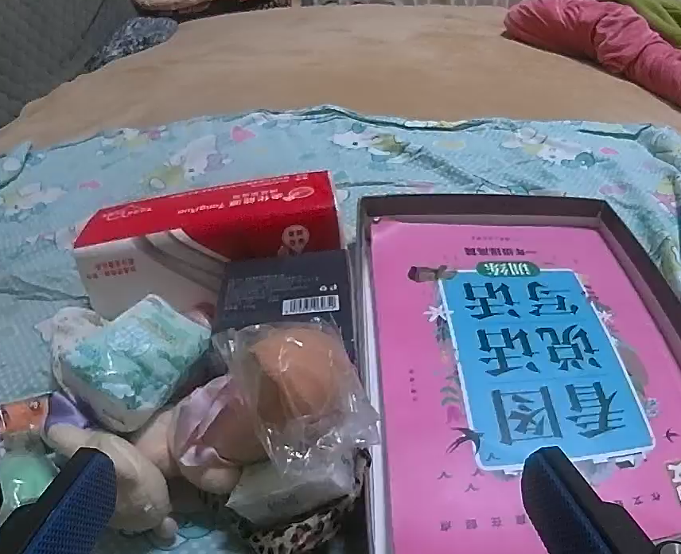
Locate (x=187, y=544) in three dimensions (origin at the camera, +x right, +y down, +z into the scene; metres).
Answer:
(-0.074, 0.130, 0.206)

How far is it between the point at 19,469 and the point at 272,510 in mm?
140

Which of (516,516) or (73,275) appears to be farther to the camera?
(73,275)

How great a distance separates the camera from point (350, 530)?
0.715 feet

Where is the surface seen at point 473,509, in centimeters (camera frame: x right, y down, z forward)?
(6.6, 11.3, 21.6)

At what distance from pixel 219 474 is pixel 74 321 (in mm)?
148

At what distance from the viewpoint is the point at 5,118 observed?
0.879 metres

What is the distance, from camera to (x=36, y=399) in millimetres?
252

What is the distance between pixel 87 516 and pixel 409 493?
0.172m

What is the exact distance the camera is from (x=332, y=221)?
0.969 feet

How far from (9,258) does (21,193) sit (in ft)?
0.649

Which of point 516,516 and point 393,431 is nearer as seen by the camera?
point 516,516

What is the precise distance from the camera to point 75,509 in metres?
0.087

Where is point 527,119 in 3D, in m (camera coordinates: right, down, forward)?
(0.266, -0.226, 0.641)

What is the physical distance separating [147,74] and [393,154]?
2.298 feet

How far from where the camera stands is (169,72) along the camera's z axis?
951mm

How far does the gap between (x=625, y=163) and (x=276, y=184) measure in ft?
1.525

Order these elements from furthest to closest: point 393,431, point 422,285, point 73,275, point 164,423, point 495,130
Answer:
point 495,130 > point 73,275 > point 422,285 > point 393,431 > point 164,423

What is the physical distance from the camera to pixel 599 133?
0.605m

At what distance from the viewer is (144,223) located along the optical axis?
302mm

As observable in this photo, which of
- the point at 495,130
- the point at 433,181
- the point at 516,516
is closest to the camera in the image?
the point at 516,516

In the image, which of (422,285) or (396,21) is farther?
(396,21)

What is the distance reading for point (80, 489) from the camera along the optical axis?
9.1cm
